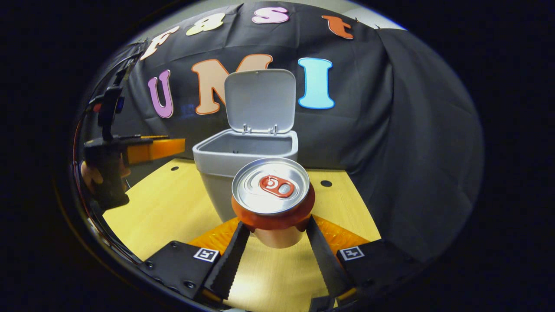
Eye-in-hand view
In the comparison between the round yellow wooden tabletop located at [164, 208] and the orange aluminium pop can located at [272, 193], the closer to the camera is the orange aluminium pop can.
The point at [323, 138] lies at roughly 59.0 cm from the camera.
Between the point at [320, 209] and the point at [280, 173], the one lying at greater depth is the point at [320, 209].
